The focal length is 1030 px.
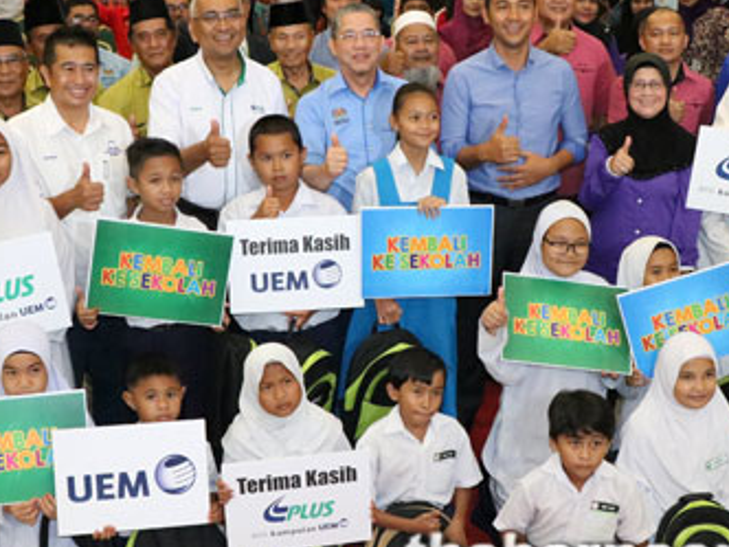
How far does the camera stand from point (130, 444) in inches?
145

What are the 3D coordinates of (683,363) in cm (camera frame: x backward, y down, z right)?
(-385, 34, 120)

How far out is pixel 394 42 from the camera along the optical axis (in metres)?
6.44

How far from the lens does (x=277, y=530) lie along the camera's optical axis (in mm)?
3787

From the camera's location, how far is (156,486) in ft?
12.2

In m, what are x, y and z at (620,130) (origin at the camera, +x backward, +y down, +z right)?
(-4.68, -0.65, 1.17)

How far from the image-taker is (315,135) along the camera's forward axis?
489 centimetres

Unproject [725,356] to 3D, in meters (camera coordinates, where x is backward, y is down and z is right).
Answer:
(-4.34, 0.35, 1.53)

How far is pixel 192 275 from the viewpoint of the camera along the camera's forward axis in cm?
425

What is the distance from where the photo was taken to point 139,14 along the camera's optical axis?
585 centimetres

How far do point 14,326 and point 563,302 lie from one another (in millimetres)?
2160

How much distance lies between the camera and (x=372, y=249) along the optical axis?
4.45 meters

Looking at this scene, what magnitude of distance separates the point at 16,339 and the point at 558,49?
3.43 meters

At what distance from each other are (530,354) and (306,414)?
92 cm

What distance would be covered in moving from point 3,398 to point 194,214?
1.53 metres

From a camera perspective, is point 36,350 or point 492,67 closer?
point 36,350

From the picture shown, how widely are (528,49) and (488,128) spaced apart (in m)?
0.44

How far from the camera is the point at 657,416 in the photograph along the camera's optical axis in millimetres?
3958

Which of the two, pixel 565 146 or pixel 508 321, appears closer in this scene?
pixel 508 321

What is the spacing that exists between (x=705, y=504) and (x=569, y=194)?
2297 millimetres
